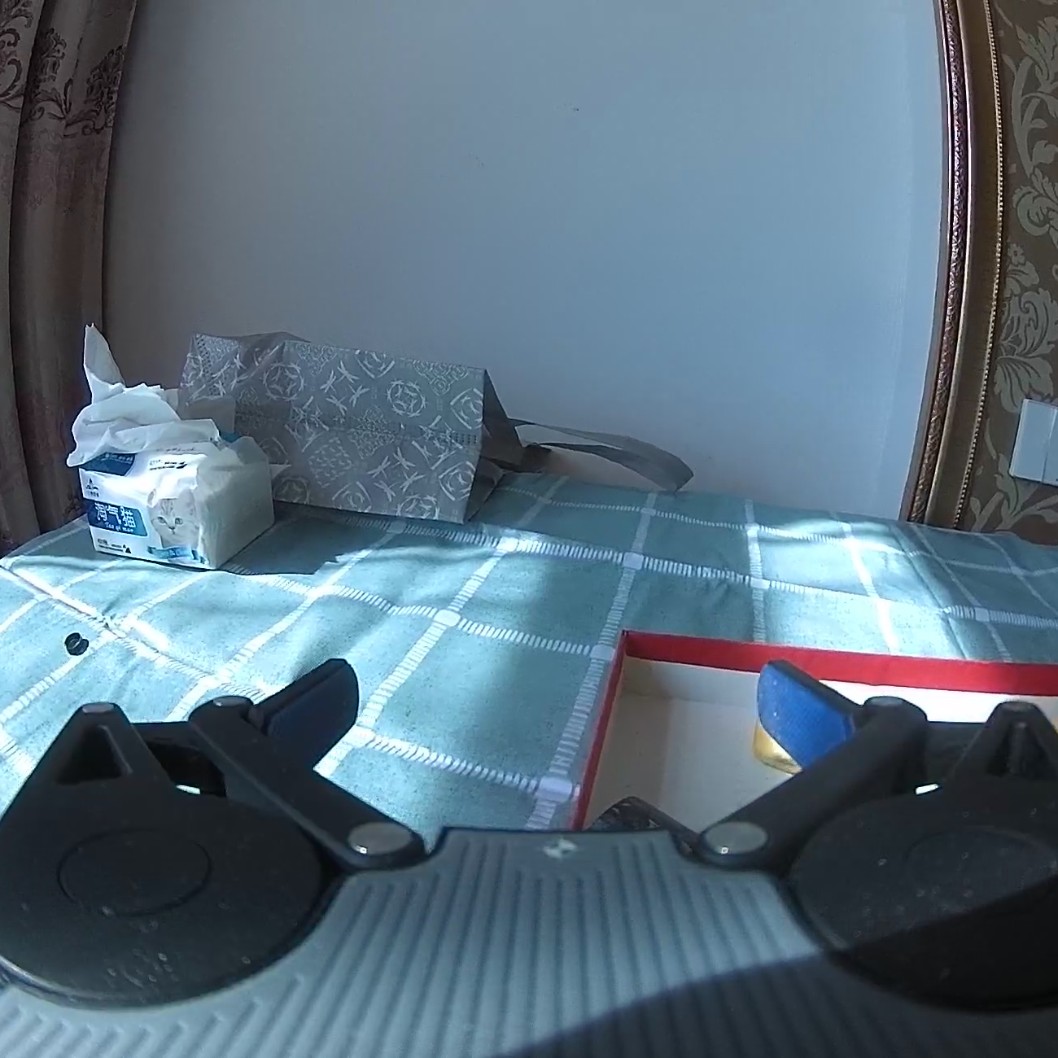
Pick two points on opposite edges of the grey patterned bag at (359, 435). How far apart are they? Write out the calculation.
True span ≈ 12.2 cm
Opposite edges: (346, 510), (374, 353)
Apparent span = sqrt((374 - 346)^2 + (510 - 353)^2) = 159 px
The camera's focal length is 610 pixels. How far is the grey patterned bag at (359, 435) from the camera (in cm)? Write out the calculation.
Depth = focal length * true span / apparent span = 610 * 12.2 / 159 = 46.8 cm
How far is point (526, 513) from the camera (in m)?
0.49
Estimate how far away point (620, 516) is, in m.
0.50
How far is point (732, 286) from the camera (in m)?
0.62
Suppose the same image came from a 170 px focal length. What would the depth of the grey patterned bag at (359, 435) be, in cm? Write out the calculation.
Depth = focal length * true span / apparent span = 170 * 12.2 / 159 = 13.0 cm
